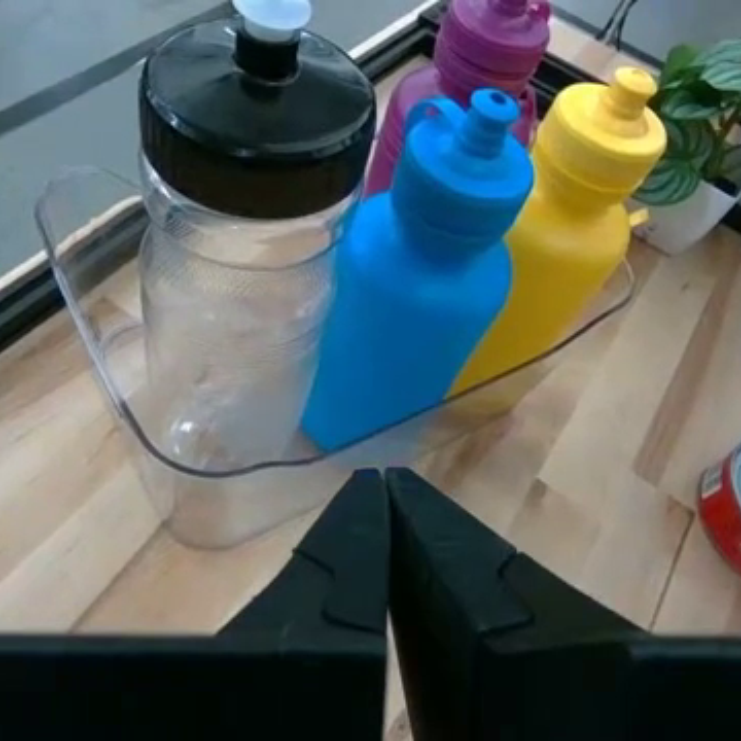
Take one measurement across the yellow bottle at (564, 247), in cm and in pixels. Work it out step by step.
Actual size ≈ 13.2 cm
Opposite edges: (526, 362), (624, 69)
Size in the image = √((624 − 526)² + (362 − 69)²) = 309 px
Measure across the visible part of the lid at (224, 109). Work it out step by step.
Actual size ≈ 6.3 cm
Opposite edges: (140, 109), (373, 109)
Size in the image = 373 − 140 = 233 px
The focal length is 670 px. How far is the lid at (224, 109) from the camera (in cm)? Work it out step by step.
Distance = focal length × actual size / size in the image = 670 × 6.3 / 233 = 18.1 cm
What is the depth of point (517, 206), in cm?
22.6
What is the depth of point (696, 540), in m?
0.372
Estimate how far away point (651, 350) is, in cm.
45.0
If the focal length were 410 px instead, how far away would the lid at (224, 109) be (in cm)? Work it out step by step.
Distance = focal length × actual size / size in the image = 410 × 6.3 / 233 = 11.1 cm
